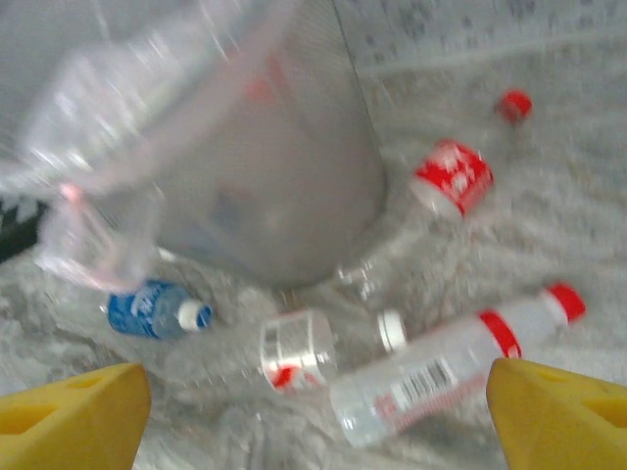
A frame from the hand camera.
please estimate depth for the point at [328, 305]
0.388 m.
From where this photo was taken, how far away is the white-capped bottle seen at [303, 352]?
0.314 m.
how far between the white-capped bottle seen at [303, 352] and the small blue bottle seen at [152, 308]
0.182 m.
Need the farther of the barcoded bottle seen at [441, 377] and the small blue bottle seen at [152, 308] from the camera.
The small blue bottle.
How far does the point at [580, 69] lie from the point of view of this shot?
0.385 m.
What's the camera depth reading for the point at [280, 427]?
0.359 m.
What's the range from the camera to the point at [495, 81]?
0.416 m.
